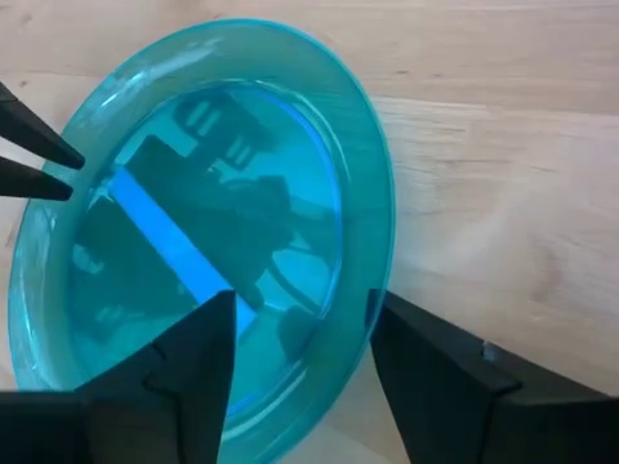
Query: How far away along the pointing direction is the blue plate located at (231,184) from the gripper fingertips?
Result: 4.9 cm
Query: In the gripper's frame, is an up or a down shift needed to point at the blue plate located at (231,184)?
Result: Up
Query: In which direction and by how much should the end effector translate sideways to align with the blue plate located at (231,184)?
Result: Left 2.1 cm
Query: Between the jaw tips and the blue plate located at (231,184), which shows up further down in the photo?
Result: The jaw tips
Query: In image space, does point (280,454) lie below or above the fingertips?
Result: Below
